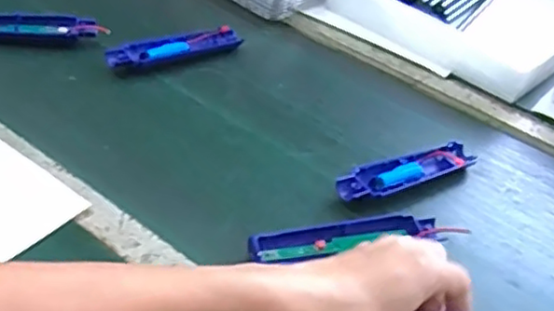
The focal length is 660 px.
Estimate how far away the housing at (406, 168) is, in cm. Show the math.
Edges: (337, 193), (476, 156)
True span ~ 14.1 cm
Span in the image = sqrt((476 - 337)**2 + (193 - 156)**2) = 144 px
Depth = focal length * true span / span in the image = 660 * 14.1 / 144 = 64.6 cm
